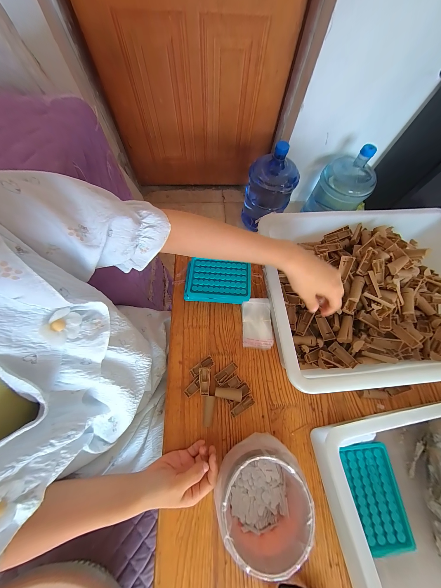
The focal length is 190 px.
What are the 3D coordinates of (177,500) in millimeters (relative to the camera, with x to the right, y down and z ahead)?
(-60, 287, 264)

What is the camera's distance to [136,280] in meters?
0.473

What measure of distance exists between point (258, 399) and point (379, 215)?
1.459 feet

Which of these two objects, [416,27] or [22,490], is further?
[416,27]

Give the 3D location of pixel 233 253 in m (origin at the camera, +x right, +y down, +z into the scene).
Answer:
(0.020, -0.062, 0.294)

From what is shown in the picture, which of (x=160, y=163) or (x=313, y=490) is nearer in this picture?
(x=313, y=490)

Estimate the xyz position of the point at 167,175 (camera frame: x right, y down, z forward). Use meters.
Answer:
(-0.319, -0.710, 1.142)

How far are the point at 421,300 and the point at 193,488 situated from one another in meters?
0.517

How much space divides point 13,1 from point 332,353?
130.1cm

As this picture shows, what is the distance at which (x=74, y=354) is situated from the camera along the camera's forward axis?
234 millimetres

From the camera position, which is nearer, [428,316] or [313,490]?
[313,490]

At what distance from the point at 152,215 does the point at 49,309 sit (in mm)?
166

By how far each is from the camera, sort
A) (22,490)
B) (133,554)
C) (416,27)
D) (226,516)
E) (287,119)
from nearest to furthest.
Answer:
1. (22,490)
2. (226,516)
3. (133,554)
4. (416,27)
5. (287,119)

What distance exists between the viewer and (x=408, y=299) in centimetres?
34.8

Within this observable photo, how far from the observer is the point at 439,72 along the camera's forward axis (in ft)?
2.227

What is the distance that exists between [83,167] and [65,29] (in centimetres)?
84.3

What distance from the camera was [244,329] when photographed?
1.363 ft

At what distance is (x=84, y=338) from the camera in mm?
228

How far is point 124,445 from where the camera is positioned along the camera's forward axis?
13.54 inches

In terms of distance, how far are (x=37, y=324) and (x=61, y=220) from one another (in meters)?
0.111

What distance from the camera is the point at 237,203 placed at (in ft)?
4.102

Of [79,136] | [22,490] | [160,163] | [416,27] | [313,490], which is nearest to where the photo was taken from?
[22,490]

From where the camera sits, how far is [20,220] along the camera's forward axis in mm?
177
